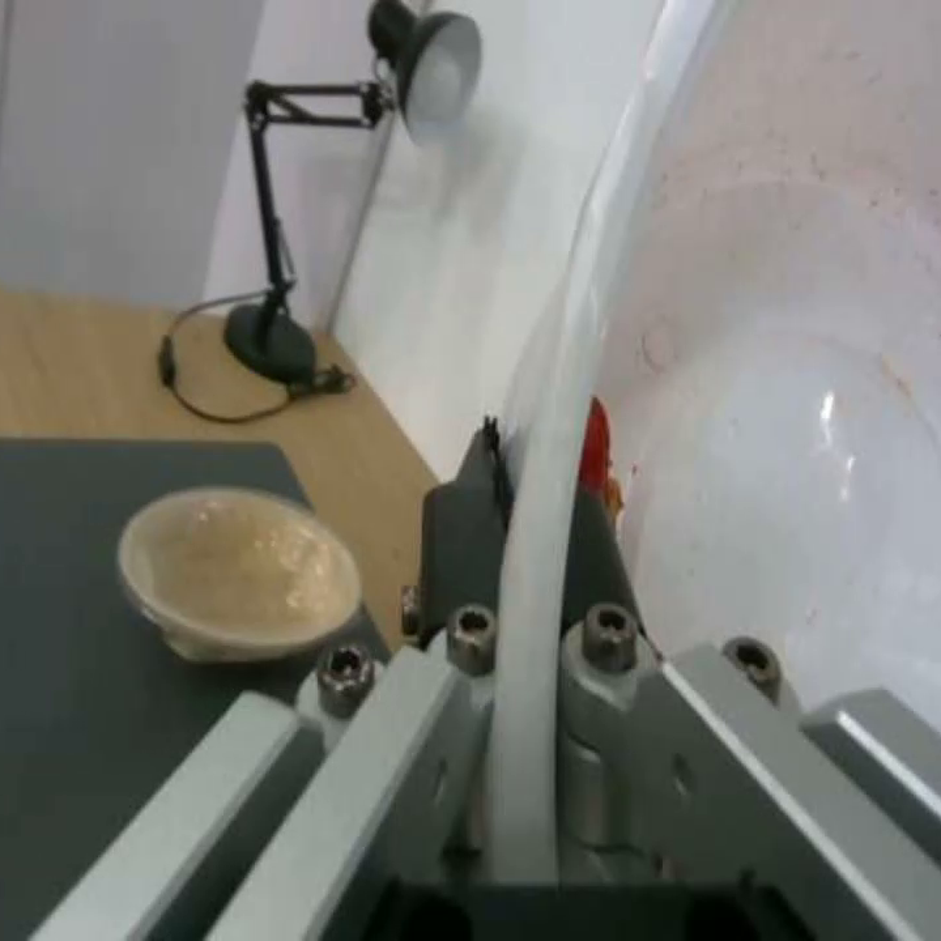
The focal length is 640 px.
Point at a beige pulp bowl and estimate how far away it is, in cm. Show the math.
Location: (241, 577)
Opposite edges: (120, 574), (358, 574)
Span in the image = 358 - 120 = 238 px
Real span: about 21.3 cm
Distance = focal length * real span / span in the image = 640 * 21.3 / 238 = 57.3 cm
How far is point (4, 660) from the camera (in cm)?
50.1
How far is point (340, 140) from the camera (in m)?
1.09
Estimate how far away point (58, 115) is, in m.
1.09
